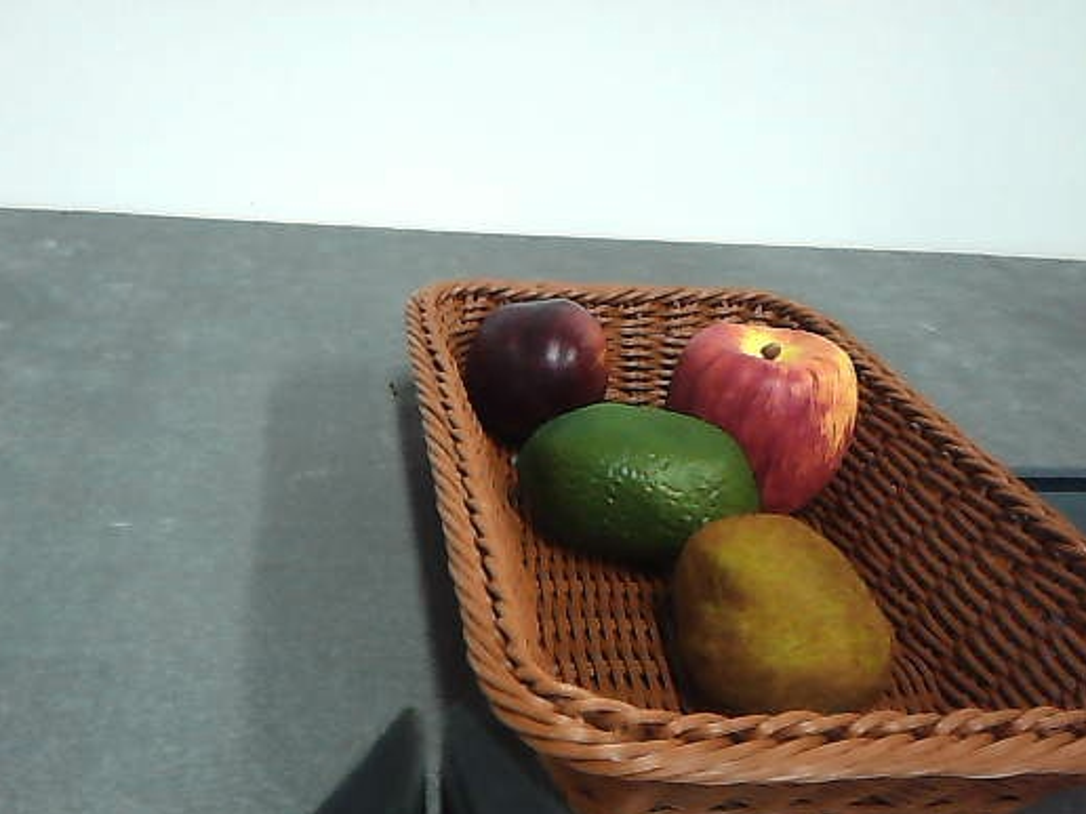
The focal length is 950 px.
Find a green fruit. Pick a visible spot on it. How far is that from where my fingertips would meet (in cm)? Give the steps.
Where the fingertips would meet: pixel (442, 735), depth ≈ 12.3 cm
Green fruit: pixel (634, 480), depth ≈ 32.4 cm
Forward = object depth - fingertip depth = 32.4 - 12.3 = 20.1 cm
Right of the fingertips ≈ 6.7 cm
Down from the fingertips ≈ -3.8 cm
Distance = √(forward² + right² + down²) = √(20.1² + 6.7² + (-3.8)²) = 21.5 cm
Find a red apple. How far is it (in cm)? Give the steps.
Pixel: (765, 400)
Edges: (710, 327), (837, 467)
Apparent span = √((837 - 710)² + (467 - 327)²) = 189 px
Real span ≈ 7.2 cm
Distance = focal length · real span / apparent span = 950 · 7.2 / 189 = 36.2 cm
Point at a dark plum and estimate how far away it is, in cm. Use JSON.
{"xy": [535, 362], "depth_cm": 39.2}
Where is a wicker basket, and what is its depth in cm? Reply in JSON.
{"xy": [735, 741], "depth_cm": 22.3}
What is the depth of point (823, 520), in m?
0.38
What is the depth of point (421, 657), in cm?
31.8
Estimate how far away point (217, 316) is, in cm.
55.0
